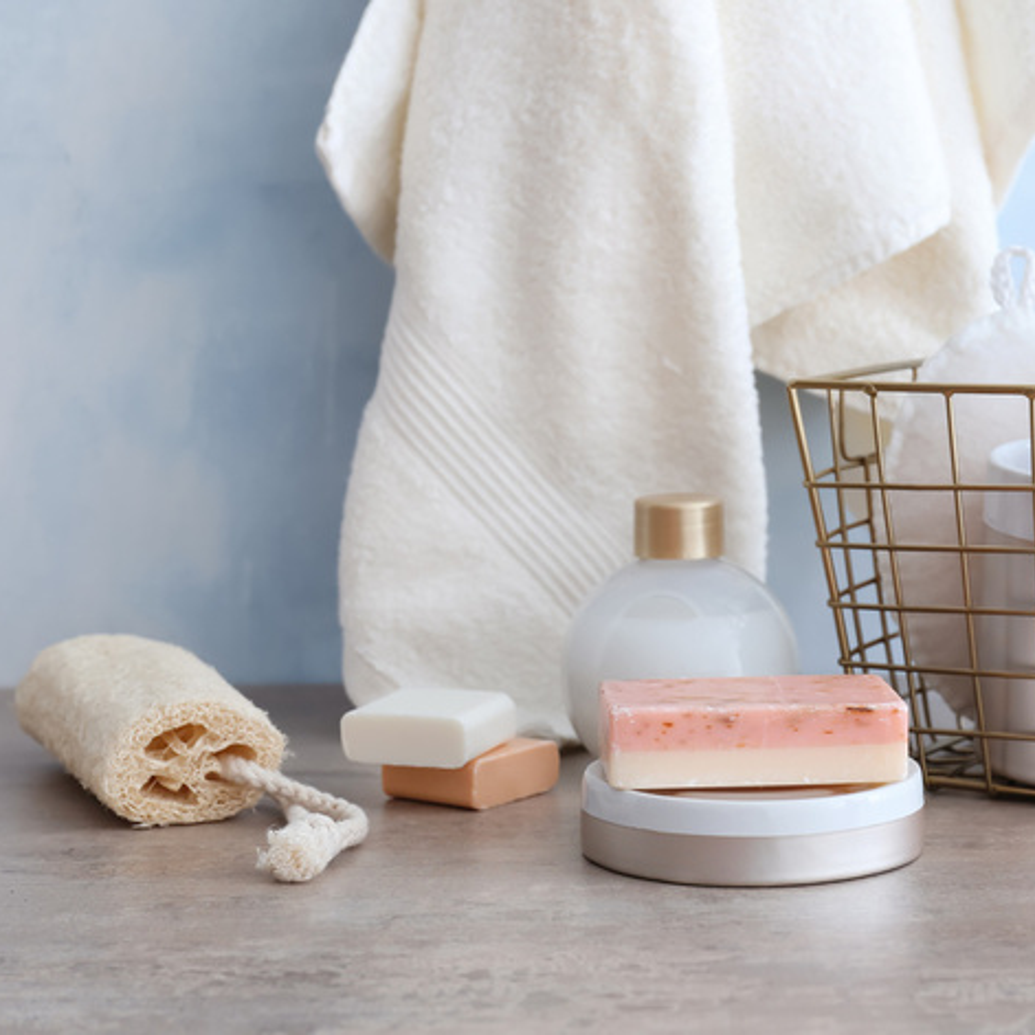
(1) What's the grasp width for the natural loofah sponge @ (146, 728) (metres)? Number only.
Solution: 0.057
